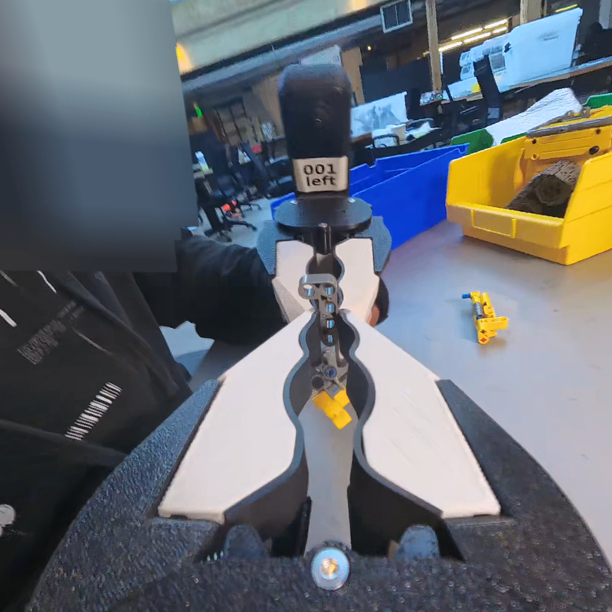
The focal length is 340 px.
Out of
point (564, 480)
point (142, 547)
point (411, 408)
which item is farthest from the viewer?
point (564, 480)

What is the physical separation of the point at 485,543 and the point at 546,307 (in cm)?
30.9

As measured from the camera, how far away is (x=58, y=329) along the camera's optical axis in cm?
23.5

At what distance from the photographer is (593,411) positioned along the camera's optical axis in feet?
0.611

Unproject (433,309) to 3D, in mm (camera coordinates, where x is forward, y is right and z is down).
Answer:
(351, 136, 6)

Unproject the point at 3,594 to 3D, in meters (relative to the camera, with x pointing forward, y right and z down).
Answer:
(0.160, -0.142, 0.138)

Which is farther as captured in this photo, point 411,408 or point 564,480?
point 564,480

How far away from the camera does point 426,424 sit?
7.6 centimetres

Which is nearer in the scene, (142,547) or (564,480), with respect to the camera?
(142,547)

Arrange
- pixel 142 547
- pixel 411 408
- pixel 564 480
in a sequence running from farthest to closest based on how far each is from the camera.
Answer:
pixel 564 480 → pixel 411 408 → pixel 142 547

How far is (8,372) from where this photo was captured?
0.657 feet

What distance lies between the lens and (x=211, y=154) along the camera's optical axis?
179.05 inches

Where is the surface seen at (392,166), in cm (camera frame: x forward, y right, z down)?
(72.5, 18.2, -27.5)

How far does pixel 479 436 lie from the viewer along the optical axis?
0.236 ft

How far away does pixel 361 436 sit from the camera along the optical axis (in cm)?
7.5

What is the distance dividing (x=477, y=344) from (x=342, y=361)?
6.83 inches

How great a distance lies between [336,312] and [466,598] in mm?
110

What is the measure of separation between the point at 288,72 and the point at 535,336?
0.257m

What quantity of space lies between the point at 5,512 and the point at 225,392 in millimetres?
169

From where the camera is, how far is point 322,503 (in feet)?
0.629

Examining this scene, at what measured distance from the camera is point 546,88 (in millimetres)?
2880

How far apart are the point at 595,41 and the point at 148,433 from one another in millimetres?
6409
